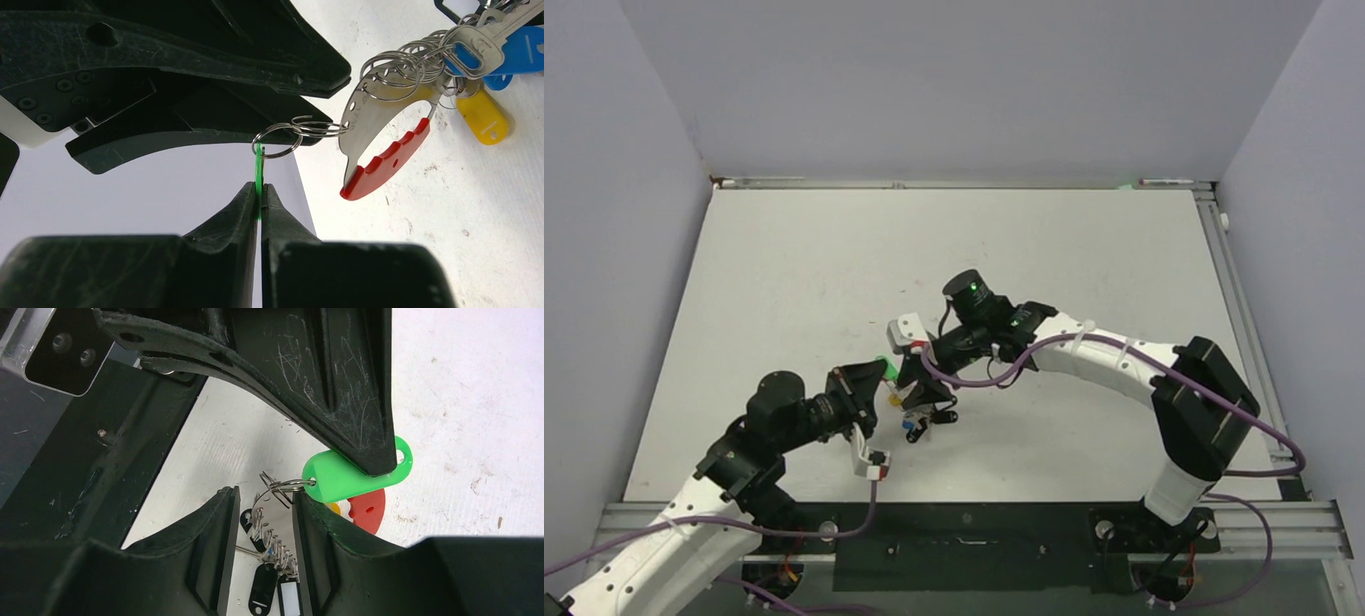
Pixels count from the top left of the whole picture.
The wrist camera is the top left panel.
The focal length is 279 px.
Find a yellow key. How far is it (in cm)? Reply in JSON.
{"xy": [484, 116], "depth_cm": 18.5}
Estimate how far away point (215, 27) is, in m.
0.096
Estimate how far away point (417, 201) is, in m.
0.290
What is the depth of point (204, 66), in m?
0.094
